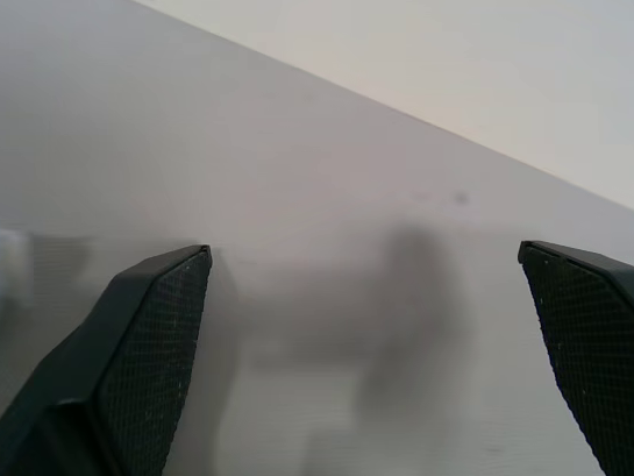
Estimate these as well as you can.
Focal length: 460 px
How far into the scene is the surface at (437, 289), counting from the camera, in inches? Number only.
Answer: 4.5
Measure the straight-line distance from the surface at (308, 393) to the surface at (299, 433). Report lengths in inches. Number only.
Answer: 0.3
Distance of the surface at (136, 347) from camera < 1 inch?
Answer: Nope.
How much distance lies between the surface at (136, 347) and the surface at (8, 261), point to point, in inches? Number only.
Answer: 1.6
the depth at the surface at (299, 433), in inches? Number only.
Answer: 3.7
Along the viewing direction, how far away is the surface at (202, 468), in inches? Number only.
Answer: 3.4
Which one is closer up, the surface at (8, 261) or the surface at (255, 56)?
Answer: surface at (8, 261)
